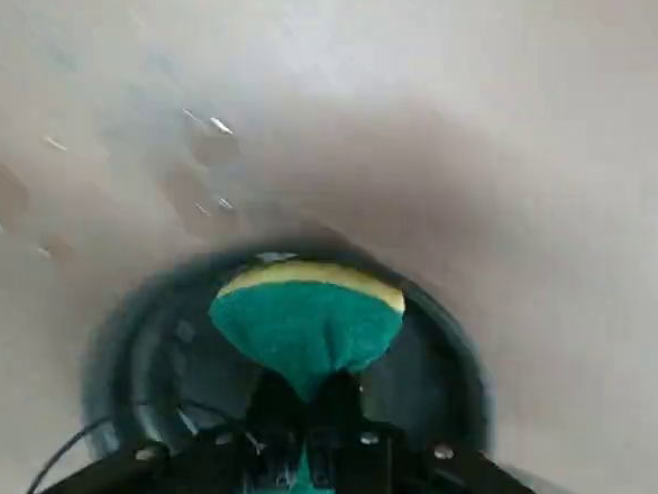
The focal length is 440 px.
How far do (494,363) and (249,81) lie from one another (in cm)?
15.3

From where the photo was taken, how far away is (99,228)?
0.18 m

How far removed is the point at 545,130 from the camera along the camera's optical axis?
158 millimetres

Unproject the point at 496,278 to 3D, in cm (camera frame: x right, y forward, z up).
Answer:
(6.9, 17.5, -1.3)

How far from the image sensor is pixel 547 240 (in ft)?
0.56

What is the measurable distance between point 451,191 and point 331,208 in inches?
1.85

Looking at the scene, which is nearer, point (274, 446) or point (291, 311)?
point (274, 446)

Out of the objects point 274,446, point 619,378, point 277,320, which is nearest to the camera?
point 274,446

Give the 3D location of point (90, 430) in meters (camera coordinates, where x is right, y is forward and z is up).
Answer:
(-0.117, 0.212, -0.090)

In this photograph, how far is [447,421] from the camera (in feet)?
0.63

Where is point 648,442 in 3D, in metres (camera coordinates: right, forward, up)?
(0.147, 0.192, -0.090)

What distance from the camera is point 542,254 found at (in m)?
0.17

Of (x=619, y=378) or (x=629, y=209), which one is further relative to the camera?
(x=619, y=378)

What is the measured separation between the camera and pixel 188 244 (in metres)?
0.18

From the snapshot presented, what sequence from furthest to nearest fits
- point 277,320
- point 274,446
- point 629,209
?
1. point 629,209
2. point 277,320
3. point 274,446

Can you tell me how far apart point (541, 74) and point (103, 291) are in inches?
7.71

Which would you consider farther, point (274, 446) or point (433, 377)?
point (433, 377)

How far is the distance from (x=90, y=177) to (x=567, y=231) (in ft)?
0.63

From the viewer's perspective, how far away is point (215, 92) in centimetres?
16.3

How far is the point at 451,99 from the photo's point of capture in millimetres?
157

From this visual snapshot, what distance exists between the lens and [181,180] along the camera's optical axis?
6.85 inches

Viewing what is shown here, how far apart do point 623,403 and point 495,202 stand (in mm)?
112

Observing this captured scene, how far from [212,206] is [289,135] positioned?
42 millimetres
